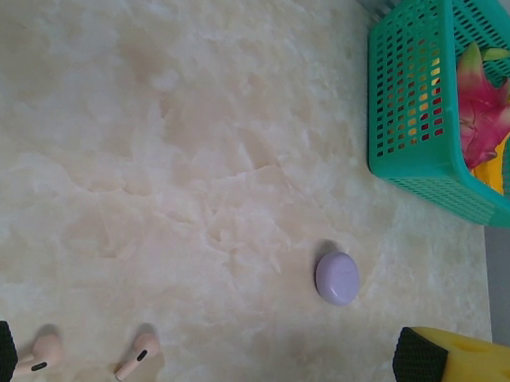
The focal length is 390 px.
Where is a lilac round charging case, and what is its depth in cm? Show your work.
Position in the image: (336, 277)
Endpoints: (336, 248), (336, 304)
Size in the image = 304 - 248 = 56 px
Real size ~ 5.1 cm
Depth = focal length * real size / size in the image = 390 * 5.1 / 56 = 35.5 cm
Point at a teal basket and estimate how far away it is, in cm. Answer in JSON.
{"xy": [405, 111], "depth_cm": 39.6}
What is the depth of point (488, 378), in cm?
7.0
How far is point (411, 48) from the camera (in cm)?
40.8
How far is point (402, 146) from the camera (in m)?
0.393
